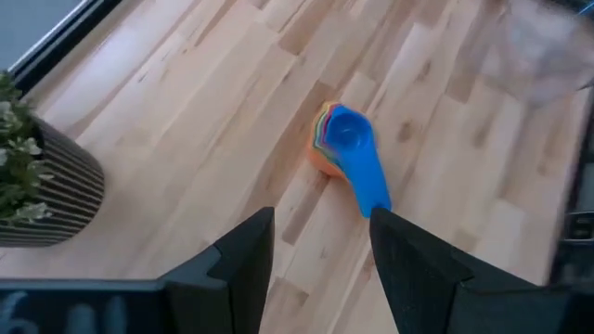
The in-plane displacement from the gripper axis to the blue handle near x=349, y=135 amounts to 5 cm to the right and 3 cm down.
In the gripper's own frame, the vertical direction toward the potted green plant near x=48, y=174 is down.
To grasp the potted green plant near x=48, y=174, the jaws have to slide left.
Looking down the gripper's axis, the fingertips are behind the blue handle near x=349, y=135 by 26 cm.
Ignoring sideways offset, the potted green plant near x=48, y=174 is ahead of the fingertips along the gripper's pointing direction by 12 cm.
